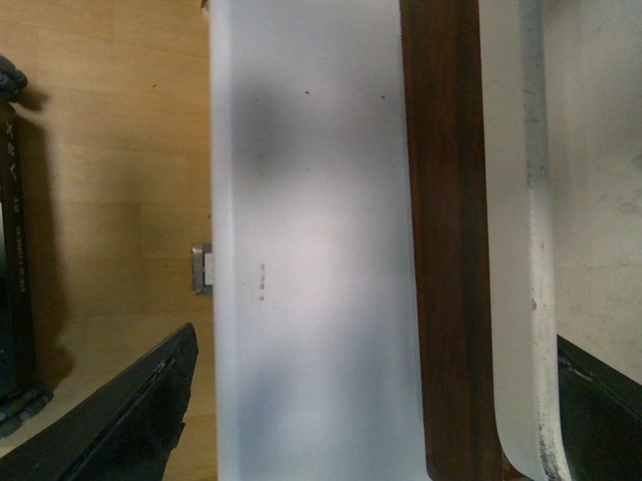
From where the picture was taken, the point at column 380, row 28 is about 11 in away.
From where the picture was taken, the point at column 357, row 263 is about 10 in away.
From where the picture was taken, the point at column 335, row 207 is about 10 in away.
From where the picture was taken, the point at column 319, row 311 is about 10 in away.
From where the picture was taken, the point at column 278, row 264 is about 9 in away.
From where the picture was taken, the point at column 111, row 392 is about 3 in away.
